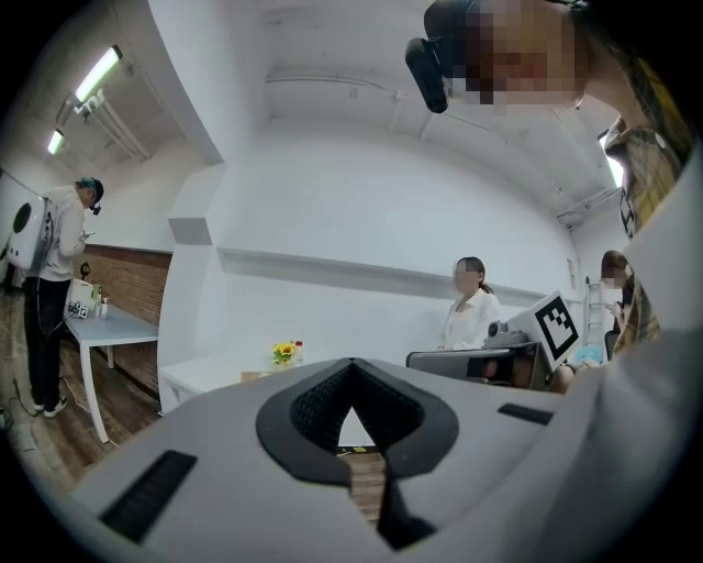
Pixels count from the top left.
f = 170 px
Say whether the surface at <409, 136> sits closer to the lens than the surface at <236, 275> does. (Y/N)
N
Depth estimate for the surface at <364, 231>, please. Roughly is fine.
107 cm
Work out how far the surface at <349, 190> is from the camera's viewpoint. Roughly is fine.
112 cm
i need the depth for the surface at <200, 269>
Roughly is fine.
88 cm
How far off is the surface at <358, 145> from whoever took this picture? Roughly is fine.
123 cm
Straight-line distance, the surface at <364, 231> to the surface at <200, 269>? Roughly is fine.
114 cm
